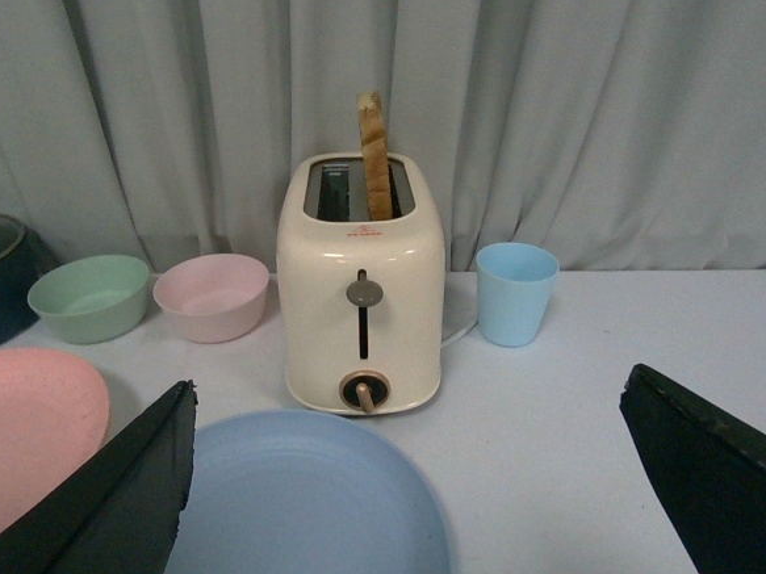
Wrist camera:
Pointing the fingers straight at the light blue plate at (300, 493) calls for a shift of 0.042 metres to the left and 0.258 metres down.
In the pointing direction, the distance still to close between the jaws and the light blue plate is 0.166 metres.
